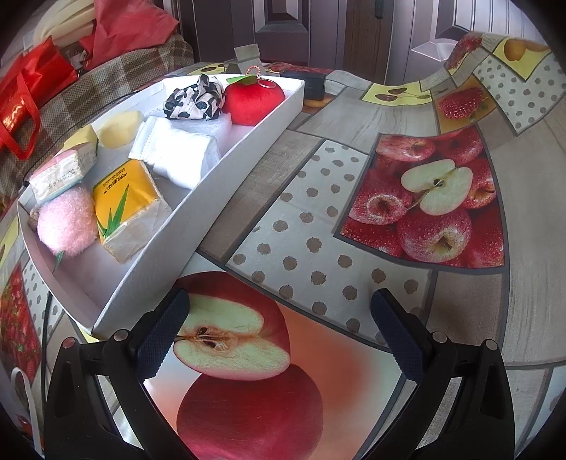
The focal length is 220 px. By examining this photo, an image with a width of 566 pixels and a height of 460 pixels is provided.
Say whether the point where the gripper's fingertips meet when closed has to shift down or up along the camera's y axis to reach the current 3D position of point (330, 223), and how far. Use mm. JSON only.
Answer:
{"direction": "up", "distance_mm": 41}

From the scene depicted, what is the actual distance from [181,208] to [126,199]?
0.05m

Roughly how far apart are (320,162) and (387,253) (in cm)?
9.9

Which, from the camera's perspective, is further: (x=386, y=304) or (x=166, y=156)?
(x=166, y=156)

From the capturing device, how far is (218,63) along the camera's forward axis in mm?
427

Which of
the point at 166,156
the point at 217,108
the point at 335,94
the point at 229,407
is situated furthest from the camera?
the point at 335,94

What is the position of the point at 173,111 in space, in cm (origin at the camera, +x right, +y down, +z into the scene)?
(-10.5, -11.8, 17.1)

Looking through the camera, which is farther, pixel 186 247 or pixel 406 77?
pixel 406 77

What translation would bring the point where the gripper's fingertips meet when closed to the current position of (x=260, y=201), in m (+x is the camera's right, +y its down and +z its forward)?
(-0.014, -0.057, 0.027)

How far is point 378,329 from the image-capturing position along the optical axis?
10.3 cm

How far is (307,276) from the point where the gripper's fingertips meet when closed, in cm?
1.9

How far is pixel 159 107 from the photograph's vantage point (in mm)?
269

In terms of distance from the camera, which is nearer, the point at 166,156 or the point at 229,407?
the point at 229,407

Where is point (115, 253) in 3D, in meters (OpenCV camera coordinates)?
(-0.109, 0.014, 0.113)

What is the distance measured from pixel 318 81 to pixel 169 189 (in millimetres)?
245

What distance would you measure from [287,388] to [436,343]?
0.234 ft

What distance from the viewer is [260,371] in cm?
9.2

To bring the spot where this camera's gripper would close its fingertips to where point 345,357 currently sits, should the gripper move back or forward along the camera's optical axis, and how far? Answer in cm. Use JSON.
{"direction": "back", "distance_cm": 3.5}

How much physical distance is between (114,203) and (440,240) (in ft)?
0.77

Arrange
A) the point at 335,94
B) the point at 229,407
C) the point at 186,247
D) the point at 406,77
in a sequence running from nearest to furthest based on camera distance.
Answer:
the point at 229,407 → the point at 186,247 → the point at 335,94 → the point at 406,77

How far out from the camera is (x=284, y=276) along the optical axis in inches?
4.86

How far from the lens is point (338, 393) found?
84mm

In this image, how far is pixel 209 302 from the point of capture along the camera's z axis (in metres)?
0.11

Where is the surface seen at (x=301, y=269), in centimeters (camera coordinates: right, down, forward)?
(1.2, 2.2, 12.6)

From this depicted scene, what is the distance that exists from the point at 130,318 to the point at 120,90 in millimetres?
658

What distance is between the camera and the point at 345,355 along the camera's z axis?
96 millimetres

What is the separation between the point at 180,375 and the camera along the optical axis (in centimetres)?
8.7
